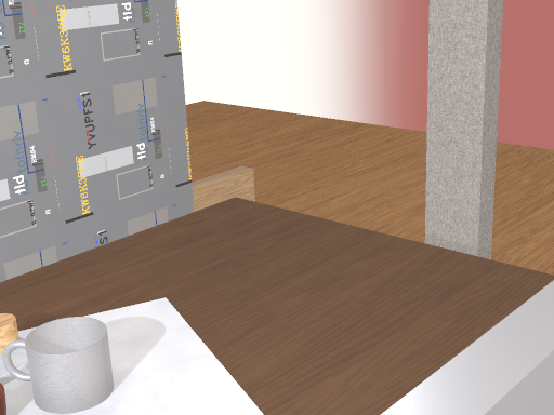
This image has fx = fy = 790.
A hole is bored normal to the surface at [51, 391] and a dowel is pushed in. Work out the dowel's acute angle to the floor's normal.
89°

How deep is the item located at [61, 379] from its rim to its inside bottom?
71 mm

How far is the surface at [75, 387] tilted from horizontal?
90°

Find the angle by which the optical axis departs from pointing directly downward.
71°

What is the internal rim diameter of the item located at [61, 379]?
93 mm

